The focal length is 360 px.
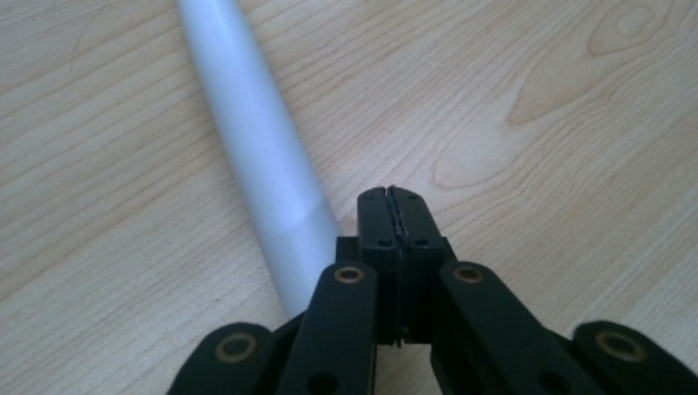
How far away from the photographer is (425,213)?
0.090 meters

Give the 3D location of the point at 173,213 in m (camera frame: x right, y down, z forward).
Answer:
(-0.062, 0.005, 0.126)

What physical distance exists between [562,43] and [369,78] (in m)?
0.090

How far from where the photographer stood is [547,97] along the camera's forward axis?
0.490 ft

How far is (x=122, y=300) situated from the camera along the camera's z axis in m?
0.116

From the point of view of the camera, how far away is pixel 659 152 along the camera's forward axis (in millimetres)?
143

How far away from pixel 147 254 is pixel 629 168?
0.183 metres

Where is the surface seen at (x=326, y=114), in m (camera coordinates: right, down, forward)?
(-0.009, -0.033, 0.142)

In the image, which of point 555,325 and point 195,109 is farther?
point 195,109

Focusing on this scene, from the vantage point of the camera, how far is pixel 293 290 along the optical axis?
0.091 m

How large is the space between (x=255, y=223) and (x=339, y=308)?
63mm

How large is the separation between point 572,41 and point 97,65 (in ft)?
0.672

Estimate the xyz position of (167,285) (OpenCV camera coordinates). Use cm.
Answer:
(-6.1, 2.9, 11.8)

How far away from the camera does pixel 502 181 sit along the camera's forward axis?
136 mm

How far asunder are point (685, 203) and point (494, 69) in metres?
0.089

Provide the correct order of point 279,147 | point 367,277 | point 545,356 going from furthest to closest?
point 279,147
point 367,277
point 545,356

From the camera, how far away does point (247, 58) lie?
0.124 meters

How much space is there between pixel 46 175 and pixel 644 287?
21.8cm

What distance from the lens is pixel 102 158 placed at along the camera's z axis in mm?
132

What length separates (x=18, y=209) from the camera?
12.4 centimetres

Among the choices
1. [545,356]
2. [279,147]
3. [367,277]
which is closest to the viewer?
[545,356]

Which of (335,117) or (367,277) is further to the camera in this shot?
(335,117)

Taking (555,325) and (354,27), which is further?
(354,27)
